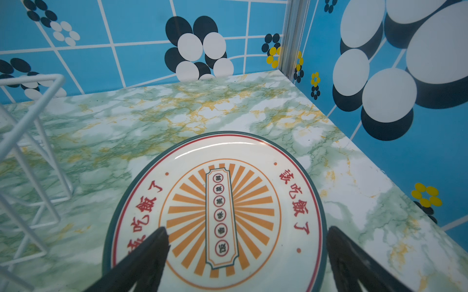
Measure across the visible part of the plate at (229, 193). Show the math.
True span ≈ 17.8 cm
Edges: (115, 211), (323, 211)
Span in the image = 323 - 115 = 208 px
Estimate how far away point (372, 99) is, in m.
0.279
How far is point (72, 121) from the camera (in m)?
0.275
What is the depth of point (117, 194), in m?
0.193
